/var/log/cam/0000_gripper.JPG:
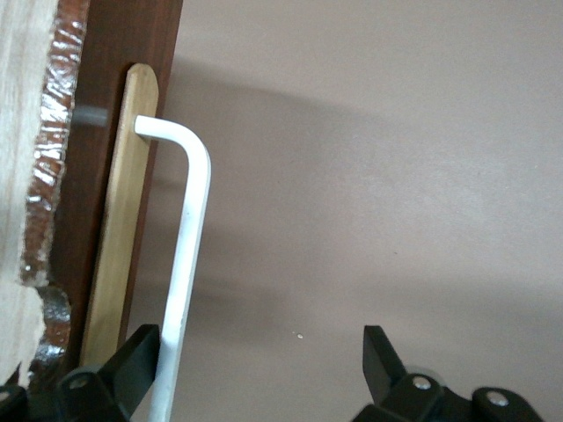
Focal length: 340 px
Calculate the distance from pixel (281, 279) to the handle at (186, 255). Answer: around 15.6 centimetres
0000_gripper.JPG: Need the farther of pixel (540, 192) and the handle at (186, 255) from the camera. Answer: pixel (540, 192)
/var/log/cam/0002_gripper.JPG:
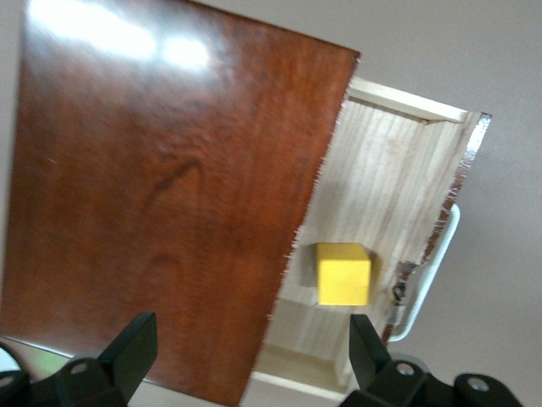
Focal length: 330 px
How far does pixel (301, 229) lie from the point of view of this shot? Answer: around 27.6 centimetres
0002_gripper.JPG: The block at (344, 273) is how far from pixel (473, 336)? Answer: around 33.7 centimetres
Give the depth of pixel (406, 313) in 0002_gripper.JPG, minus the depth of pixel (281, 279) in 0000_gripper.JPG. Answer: 6.9 centimetres
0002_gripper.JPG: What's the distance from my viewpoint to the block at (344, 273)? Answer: around 32.4 centimetres
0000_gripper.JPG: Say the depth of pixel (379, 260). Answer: around 28.3 centimetres
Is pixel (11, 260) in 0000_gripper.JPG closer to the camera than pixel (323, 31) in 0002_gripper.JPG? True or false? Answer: true
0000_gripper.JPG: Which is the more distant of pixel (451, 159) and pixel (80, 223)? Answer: pixel (451, 159)
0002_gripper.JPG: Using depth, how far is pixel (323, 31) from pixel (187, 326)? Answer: around 39.2 centimetres
